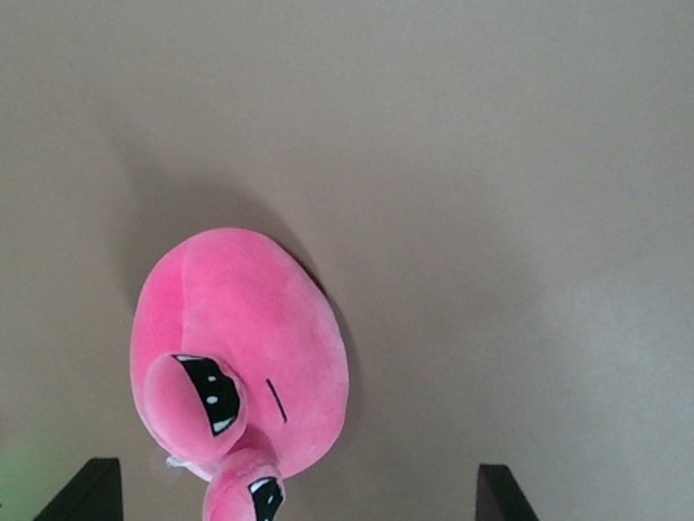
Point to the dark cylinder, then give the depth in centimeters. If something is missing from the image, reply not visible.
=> not visible
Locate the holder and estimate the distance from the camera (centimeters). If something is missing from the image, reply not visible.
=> not visible
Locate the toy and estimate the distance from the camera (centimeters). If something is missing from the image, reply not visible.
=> column 240, row 378, 35.9 centimetres
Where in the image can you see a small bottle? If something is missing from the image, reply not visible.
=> not visible
